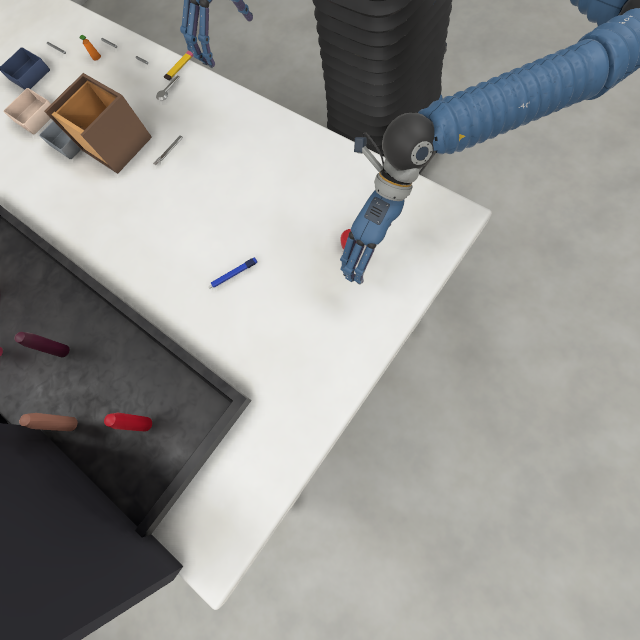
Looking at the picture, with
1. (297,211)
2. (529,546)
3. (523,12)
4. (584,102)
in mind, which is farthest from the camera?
(523,12)

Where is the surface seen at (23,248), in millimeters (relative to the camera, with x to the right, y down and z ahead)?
(-755, -182, 1033)

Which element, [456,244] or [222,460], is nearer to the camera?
[222,460]

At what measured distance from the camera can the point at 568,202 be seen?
1740mm

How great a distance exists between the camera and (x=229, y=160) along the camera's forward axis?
3.474 ft

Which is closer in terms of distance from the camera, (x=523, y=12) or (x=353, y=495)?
(x=353, y=495)

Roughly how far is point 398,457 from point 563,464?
575 millimetres

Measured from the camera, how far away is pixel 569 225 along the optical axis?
67.22 inches

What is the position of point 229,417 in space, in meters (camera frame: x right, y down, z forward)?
(-0.182, 0.196, 0.817)

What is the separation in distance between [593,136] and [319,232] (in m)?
1.622

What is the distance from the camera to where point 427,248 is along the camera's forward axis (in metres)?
0.913

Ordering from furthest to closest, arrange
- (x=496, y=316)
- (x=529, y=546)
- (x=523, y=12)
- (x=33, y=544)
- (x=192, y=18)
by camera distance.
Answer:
(x=523, y=12) → (x=496, y=316) → (x=529, y=546) → (x=192, y=18) → (x=33, y=544)

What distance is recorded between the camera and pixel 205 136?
1.094 m

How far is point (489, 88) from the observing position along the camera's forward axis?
623mm

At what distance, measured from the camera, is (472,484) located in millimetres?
1455

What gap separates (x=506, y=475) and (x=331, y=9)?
1.600 meters

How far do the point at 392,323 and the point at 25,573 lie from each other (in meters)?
0.712

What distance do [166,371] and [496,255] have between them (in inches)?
55.48

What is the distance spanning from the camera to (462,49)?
6.784 feet

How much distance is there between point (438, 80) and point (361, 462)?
150.0cm

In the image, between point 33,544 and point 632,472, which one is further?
point 632,472

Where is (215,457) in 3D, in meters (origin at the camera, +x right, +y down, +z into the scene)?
(-0.214, 0.281, 0.830)

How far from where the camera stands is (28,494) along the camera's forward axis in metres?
0.662
